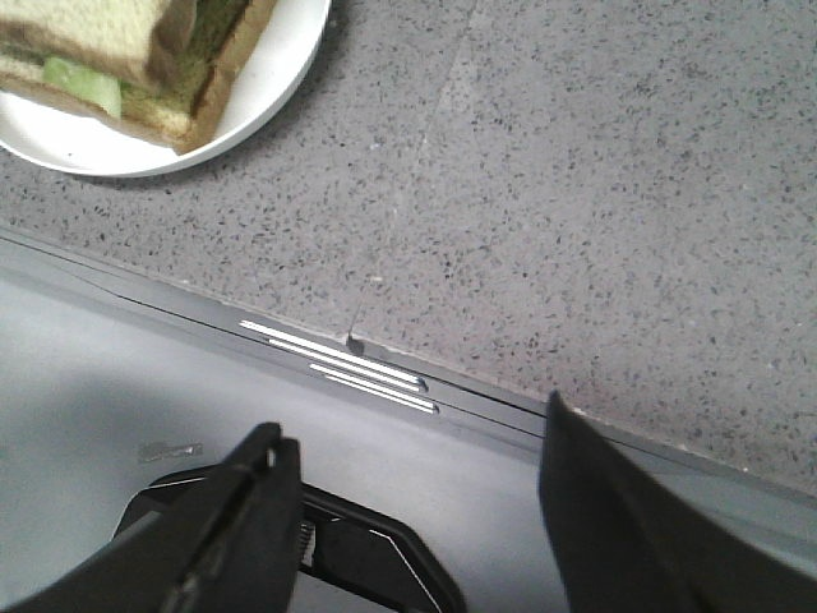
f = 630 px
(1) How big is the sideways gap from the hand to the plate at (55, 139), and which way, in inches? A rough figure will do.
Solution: Left: 6 inches.
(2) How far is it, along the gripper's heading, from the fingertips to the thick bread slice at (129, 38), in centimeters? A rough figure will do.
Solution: 16 centimeters.
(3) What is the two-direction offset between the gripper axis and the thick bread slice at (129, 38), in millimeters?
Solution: Left: 107 millimeters and up: 76 millimeters.
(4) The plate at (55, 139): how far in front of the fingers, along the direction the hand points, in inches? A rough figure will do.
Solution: 8 inches.
